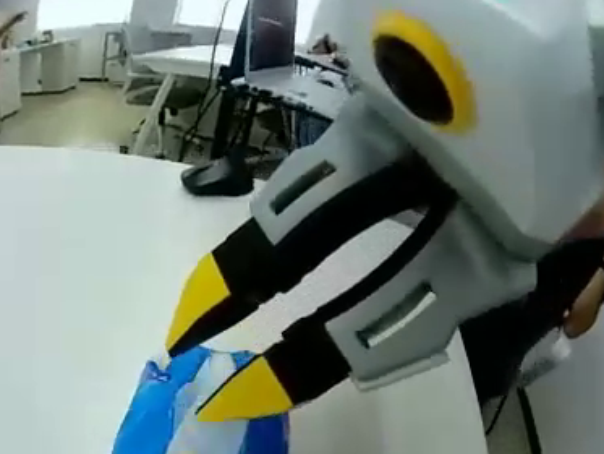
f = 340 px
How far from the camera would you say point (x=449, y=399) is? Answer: about 26.9 cm
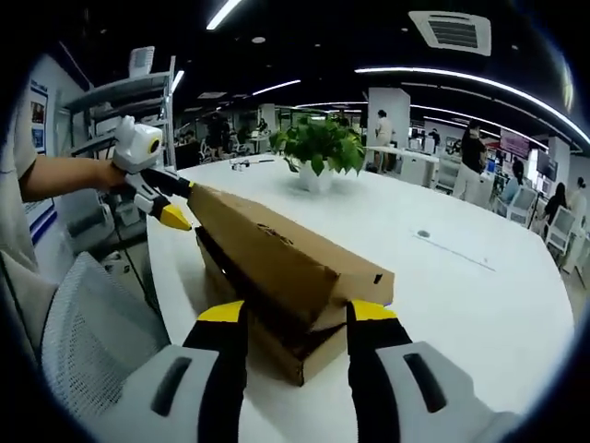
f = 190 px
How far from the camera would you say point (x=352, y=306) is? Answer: about 9.7 cm
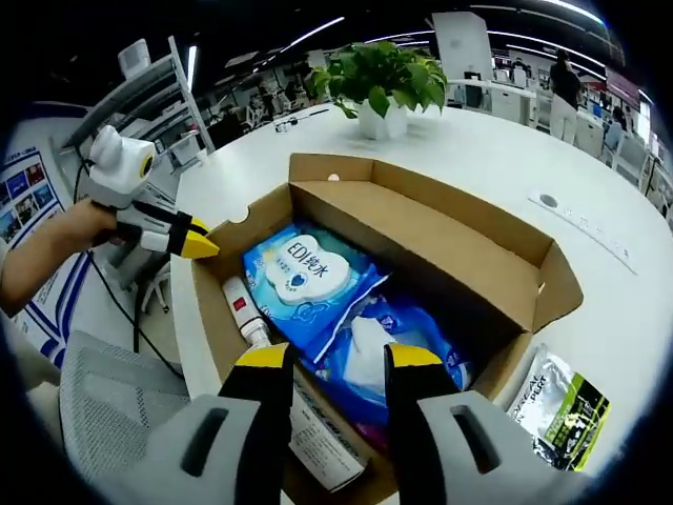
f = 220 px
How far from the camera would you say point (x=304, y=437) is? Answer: about 9.5 cm
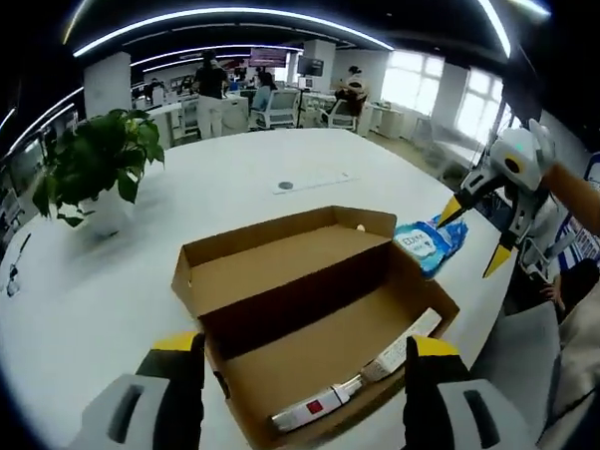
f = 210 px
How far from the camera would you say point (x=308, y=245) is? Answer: about 33.2 cm
